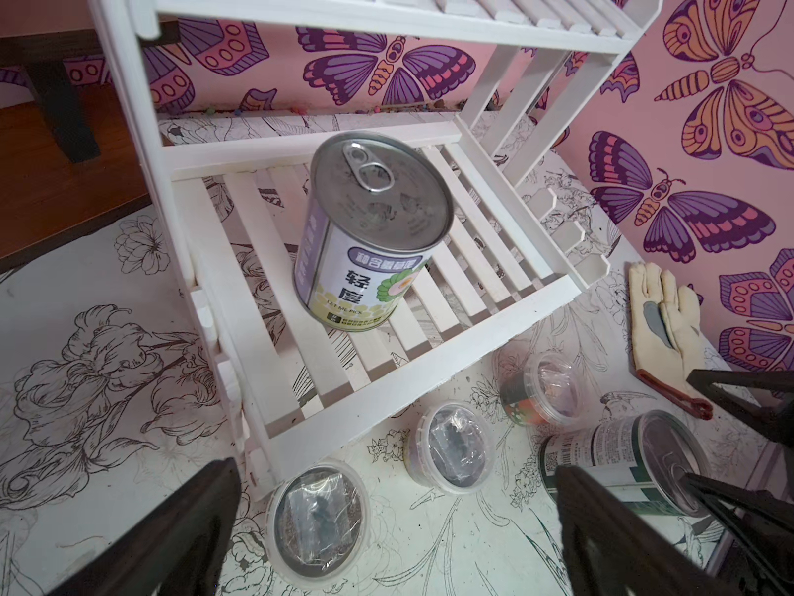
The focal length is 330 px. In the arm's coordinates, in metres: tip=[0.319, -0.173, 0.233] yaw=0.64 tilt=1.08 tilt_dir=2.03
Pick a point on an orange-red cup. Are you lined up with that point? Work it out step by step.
Orange-red cup: at (542, 387)
Going straight down, the gripper lands at: (317, 507)
Error right in the picture ≈ 0.213 m
Error up in the picture ≈ 0.100 m
Picture right, in the arm's axes = (cos(yaw), sin(yaw)) = (cos(0.64), sin(0.64)) = (0.802, 0.597)
Picture up, in the arm's axes = (-sin(yaw), cos(yaw)) = (-0.597, 0.802)
Move = error right × picture right + error up × picture up = 0.213 × (0.802, 0.597) + 0.100 × (-0.597, 0.802) = (0.111, 0.207) m
Goal = tip + move = (0.319, -0.173) + (0.111, 0.207) = (0.430, 0.034) m
Length of the move = √(0.111² + 0.207²) = 0.235 m
Lined up (within 0.02 m)? 0.235 ≥ 0.02, so no
